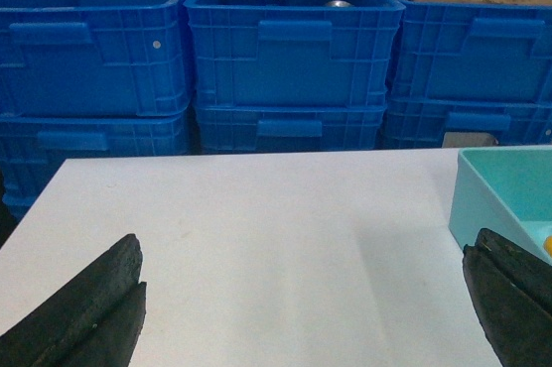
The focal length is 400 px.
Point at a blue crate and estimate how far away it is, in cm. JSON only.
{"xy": [302, 54], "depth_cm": 59.4}
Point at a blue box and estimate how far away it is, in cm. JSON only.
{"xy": [507, 183], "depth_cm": 45.0}
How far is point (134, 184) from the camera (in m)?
0.547
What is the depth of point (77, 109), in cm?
59.1
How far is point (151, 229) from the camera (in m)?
0.473
